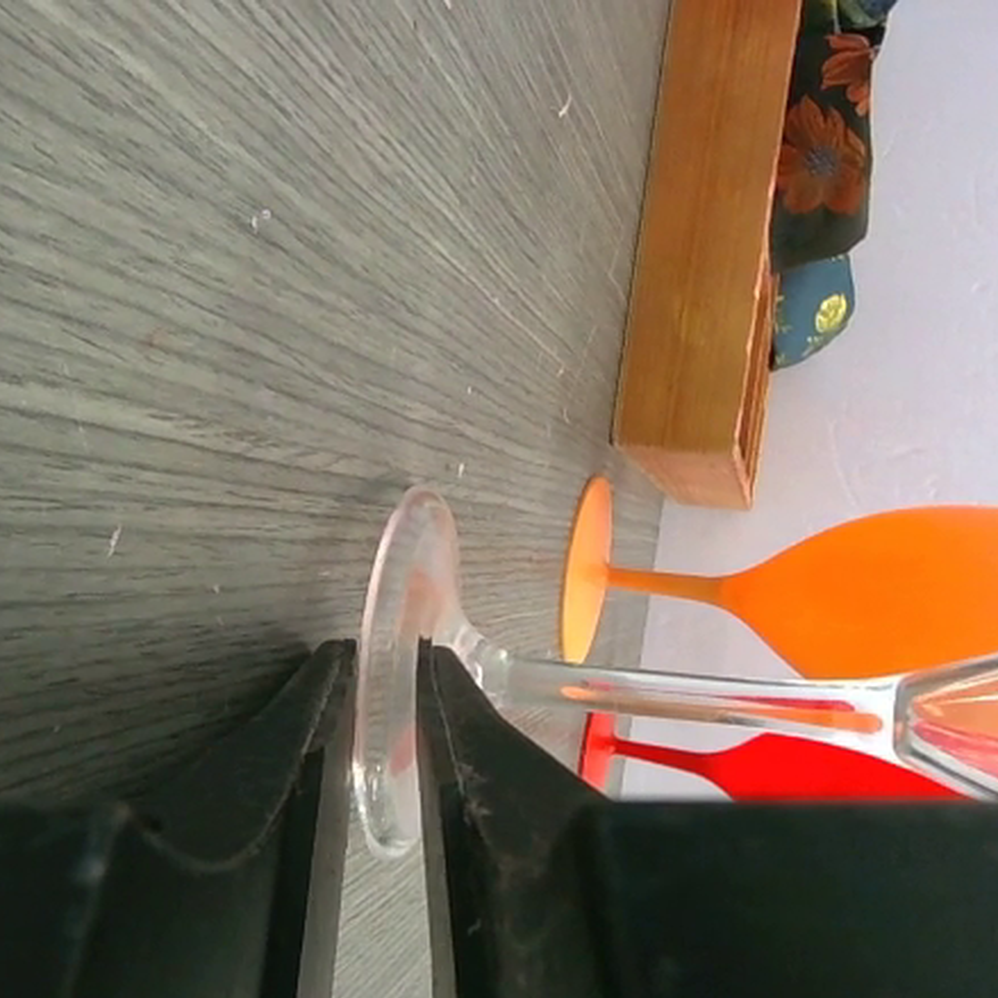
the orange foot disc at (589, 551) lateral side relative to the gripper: right
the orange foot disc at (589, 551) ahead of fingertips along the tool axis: 13.4 cm
